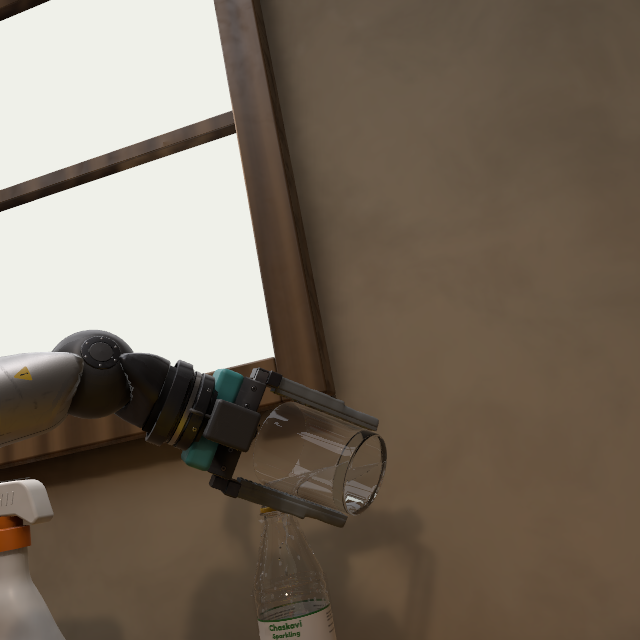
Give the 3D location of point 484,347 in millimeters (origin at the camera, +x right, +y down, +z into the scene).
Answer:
(170, 28, 633)

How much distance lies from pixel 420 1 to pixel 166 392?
55.5cm

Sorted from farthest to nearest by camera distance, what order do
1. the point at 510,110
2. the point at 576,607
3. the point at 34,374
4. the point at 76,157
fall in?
the point at 76,157, the point at 510,110, the point at 576,607, the point at 34,374

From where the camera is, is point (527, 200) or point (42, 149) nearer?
point (527, 200)

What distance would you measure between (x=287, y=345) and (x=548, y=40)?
1.446ft

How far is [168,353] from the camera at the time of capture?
28.58 inches

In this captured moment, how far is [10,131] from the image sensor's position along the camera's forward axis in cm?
85.7

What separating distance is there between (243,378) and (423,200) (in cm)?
31.0

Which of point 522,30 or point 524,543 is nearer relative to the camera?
point 524,543

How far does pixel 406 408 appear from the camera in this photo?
0.643 meters

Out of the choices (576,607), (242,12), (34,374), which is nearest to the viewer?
(34,374)

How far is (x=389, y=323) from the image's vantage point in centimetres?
66.5

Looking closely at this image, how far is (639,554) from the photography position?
562mm

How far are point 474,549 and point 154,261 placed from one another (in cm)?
48.7

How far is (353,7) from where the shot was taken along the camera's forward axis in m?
0.750

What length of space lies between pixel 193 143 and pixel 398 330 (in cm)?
34.7

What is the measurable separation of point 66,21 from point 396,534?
811 mm

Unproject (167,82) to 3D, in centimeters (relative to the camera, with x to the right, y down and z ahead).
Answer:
(-19.9, -30.9, 80.0)

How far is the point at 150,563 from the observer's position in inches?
27.07

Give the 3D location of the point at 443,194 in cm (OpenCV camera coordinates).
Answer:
(13.6, -13.8, 67.5)

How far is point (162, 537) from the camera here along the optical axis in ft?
2.262

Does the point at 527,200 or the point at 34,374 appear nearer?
the point at 34,374

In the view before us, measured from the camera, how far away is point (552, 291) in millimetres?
625
